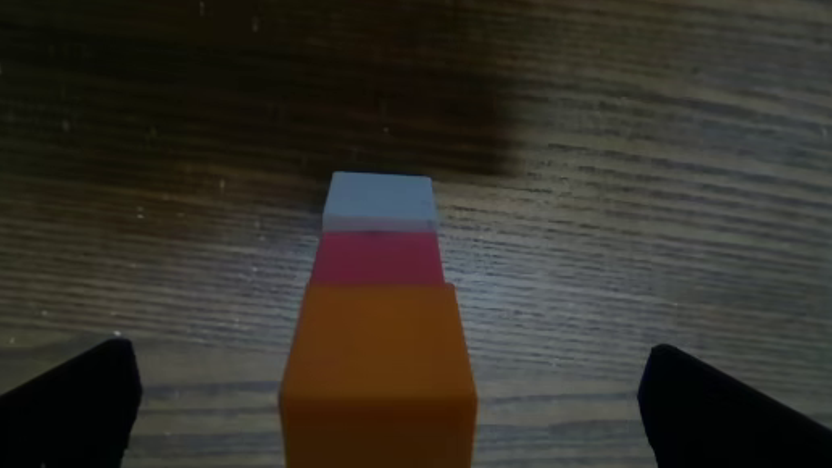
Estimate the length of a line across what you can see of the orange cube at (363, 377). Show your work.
Physical size ~ 2.5 cm
Opposite edges: (284, 377), (471, 377)
Size in the image = 471 - 284 = 187 px
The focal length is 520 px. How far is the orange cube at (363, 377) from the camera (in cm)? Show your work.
Distance = focal length * physical size / size in the image = 520 * 2.5 / 187 = 7.0 cm
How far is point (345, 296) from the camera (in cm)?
8.5
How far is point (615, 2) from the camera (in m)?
0.124
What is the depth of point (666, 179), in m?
0.140
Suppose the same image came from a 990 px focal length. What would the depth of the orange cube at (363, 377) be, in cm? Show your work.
Distance = focal length * physical size / size in the image = 990 * 2.5 / 187 = 13.2 cm
